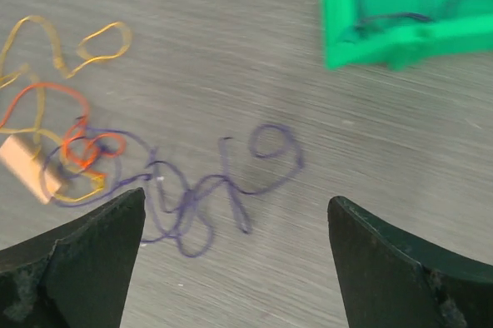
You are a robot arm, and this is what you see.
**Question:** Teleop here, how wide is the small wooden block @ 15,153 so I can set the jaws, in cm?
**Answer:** approx. 2.9 centimetres

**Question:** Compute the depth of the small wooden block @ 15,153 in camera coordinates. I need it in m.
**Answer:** approx. 0.344 metres

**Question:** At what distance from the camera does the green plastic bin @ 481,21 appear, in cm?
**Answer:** approx. 21.1 centimetres

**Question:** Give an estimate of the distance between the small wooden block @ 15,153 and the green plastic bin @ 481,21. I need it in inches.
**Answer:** approx. 15.4 inches

